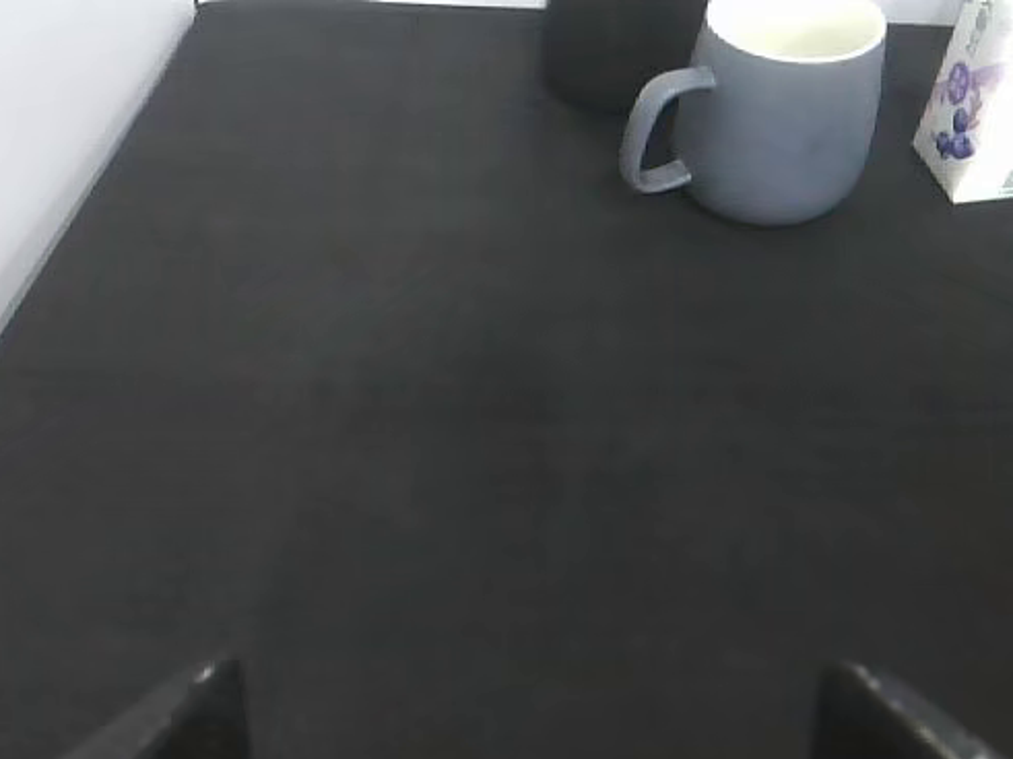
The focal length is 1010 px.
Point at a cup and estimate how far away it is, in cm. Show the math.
Pixel: (778, 91)
Edges: (648, 82), (873, 123)
Apparent span = sqrt((873 - 648)^2 + (123 - 82)^2) = 229 px
Real span: about 10.3 cm
Depth = focal length * real span / apparent span = 1010 * 10.3 / 229 = 45.4 cm
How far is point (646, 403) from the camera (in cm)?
39.6
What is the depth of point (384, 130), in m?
0.533
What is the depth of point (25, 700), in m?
0.313
